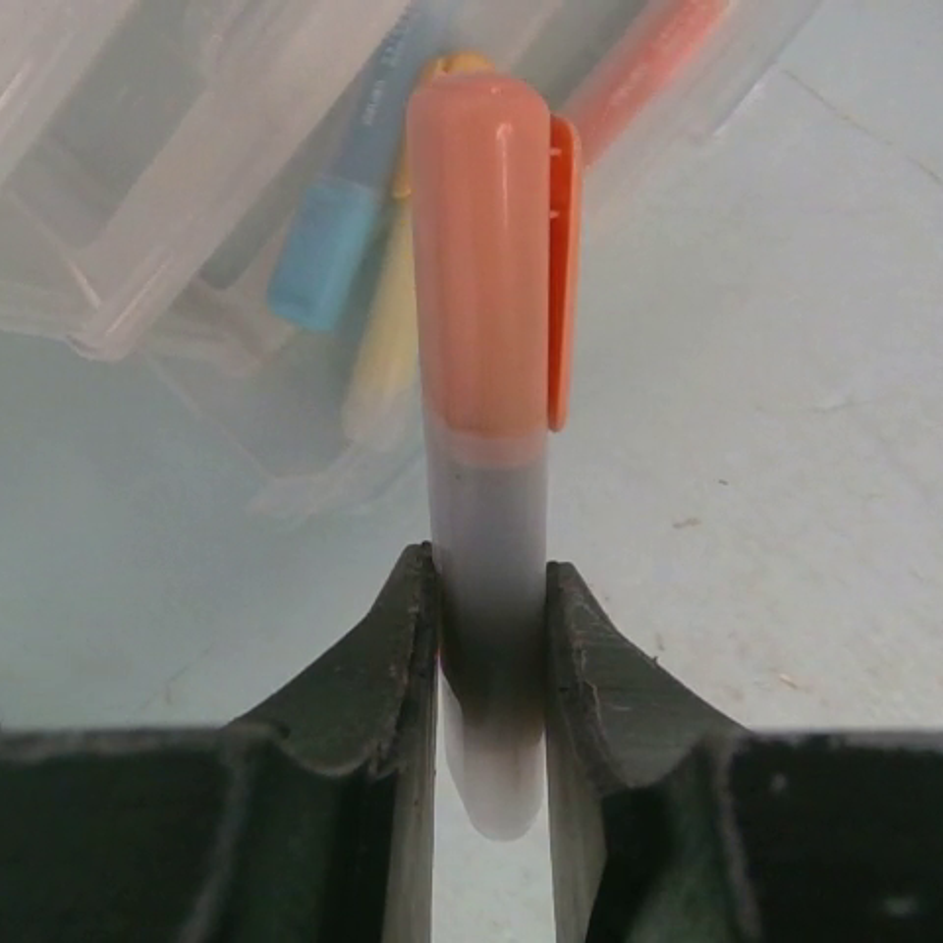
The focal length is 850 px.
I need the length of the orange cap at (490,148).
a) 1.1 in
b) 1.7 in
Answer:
b
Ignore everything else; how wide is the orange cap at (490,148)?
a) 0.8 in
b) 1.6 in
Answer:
a
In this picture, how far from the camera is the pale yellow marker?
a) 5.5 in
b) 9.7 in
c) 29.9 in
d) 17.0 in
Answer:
b
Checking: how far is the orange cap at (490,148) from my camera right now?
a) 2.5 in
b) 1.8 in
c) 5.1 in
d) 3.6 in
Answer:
d
